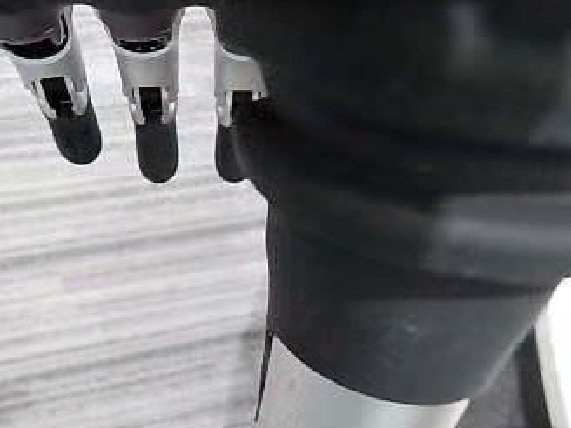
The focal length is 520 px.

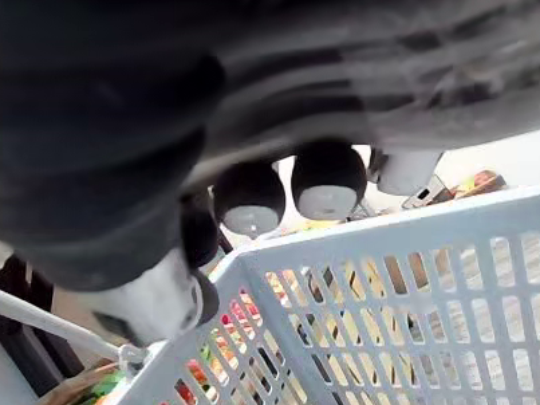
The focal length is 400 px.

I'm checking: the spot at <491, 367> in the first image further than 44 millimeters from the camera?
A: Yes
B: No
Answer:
A
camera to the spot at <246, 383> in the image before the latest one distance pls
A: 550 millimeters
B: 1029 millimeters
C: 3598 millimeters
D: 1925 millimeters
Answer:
A
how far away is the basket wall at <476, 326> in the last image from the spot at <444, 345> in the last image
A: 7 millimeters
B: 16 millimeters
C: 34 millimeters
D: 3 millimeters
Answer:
C
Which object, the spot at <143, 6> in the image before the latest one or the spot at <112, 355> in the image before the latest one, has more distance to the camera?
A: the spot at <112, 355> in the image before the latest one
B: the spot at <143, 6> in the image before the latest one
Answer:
A
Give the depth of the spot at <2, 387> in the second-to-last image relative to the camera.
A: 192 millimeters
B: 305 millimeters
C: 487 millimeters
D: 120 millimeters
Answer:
C
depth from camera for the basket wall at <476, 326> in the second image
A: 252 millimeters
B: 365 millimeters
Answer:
A
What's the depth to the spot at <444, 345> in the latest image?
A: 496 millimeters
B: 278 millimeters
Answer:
B
